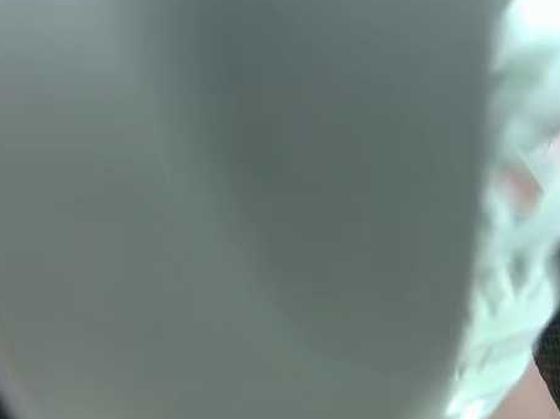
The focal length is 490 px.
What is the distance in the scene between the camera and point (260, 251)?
9.2 centimetres

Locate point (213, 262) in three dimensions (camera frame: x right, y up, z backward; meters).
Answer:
(-0.012, -0.010, -0.090)

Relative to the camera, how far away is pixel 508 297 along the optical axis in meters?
0.076

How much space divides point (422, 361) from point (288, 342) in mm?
22

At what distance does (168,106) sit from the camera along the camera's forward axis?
0.117 metres

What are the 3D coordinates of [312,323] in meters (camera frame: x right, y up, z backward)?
(0.005, -0.019, -0.082)

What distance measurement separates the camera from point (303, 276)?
3.48 inches

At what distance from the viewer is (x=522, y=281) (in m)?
0.076

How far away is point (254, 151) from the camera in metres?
0.109

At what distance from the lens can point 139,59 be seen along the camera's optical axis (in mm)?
127

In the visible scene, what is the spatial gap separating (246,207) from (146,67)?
0.168 feet

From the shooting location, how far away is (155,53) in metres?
0.128

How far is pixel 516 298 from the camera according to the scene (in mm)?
75

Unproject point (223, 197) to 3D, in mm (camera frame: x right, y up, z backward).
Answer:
(-11, 3, -101)
